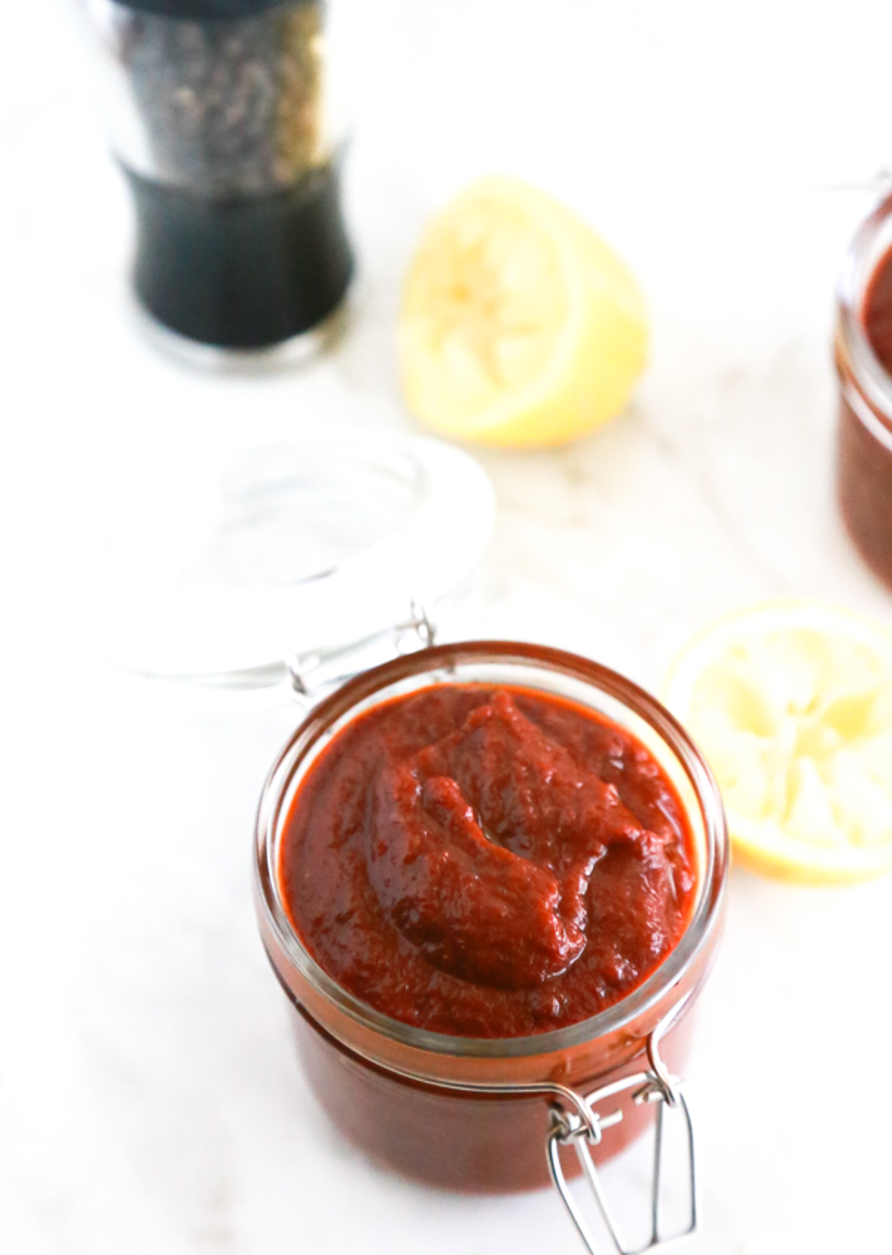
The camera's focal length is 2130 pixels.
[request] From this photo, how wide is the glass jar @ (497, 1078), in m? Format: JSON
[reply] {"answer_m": 0.100}
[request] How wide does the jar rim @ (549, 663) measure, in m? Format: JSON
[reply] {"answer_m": 0.088}
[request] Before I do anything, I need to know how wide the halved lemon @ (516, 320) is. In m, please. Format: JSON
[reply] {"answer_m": 0.060}
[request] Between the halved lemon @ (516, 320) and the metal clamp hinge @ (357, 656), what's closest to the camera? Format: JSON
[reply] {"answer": "metal clamp hinge"}
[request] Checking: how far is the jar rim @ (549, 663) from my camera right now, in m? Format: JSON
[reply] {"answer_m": 0.431}
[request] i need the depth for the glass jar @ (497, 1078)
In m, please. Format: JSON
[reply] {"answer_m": 0.372}
